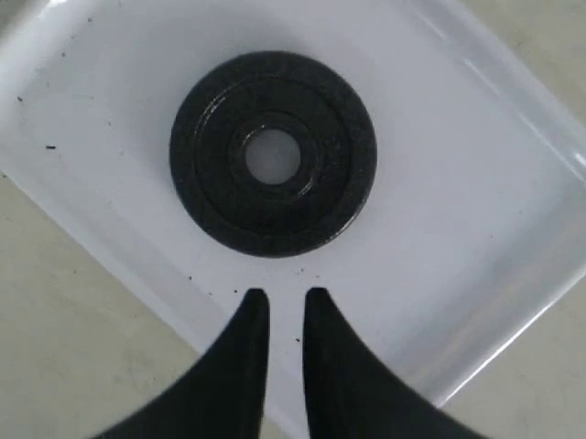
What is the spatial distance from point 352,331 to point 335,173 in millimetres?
111

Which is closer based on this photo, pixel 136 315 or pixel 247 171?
pixel 247 171

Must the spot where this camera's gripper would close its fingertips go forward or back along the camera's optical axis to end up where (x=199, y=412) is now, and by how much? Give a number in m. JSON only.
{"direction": "back", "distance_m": 0.055}

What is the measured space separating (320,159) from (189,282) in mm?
87

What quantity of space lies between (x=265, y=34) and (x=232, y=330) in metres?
0.15

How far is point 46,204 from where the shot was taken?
21.5 centimetres

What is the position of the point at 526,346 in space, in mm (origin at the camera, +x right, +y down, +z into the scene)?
(111, 69, 215)

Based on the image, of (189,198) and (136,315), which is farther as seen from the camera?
(136,315)

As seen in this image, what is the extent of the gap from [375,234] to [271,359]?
0.262 feet

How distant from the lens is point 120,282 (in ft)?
0.72

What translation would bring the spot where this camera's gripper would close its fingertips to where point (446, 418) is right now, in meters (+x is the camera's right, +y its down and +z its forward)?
(0.023, -0.001, -0.055)

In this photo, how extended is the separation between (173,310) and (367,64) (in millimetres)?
147

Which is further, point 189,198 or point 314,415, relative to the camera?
point 189,198

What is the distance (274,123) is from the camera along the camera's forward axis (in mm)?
196

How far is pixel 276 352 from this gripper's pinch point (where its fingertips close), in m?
0.11

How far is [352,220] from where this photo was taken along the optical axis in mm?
202

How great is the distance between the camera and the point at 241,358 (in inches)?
3.23

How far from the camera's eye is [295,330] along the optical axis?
0.719 ft

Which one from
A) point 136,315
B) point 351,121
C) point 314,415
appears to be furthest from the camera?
point 136,315

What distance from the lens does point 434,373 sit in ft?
0.71

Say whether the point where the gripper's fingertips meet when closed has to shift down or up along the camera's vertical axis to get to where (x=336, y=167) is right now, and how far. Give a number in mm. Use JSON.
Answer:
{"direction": "up", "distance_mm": 46}

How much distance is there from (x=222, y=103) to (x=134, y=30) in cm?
5.6

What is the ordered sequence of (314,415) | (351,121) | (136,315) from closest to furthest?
(314,415) → (351,121) → (136,315)

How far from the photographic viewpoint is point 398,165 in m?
0.21

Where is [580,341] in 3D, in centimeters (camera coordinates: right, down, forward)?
(13.5, 6.6, 21.4)

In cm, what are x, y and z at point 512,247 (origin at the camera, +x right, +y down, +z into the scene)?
(10.2, 2.2, 21.0)

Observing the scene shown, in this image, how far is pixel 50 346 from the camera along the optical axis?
8.85 inches
